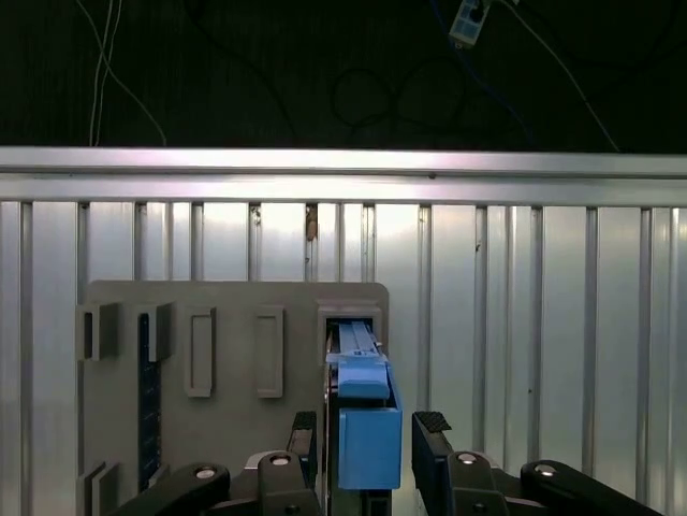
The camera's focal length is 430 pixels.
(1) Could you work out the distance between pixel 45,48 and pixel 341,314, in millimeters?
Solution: Around 1324mm.
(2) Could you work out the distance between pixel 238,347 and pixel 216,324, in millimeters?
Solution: Around 22mm.
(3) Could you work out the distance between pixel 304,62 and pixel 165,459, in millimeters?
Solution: Around 1078mm.
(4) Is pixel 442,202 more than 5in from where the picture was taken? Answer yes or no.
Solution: yes
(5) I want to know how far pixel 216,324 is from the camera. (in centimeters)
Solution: Maybe 28.9cm.
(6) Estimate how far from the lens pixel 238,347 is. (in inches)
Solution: Estimated at 11.4in.
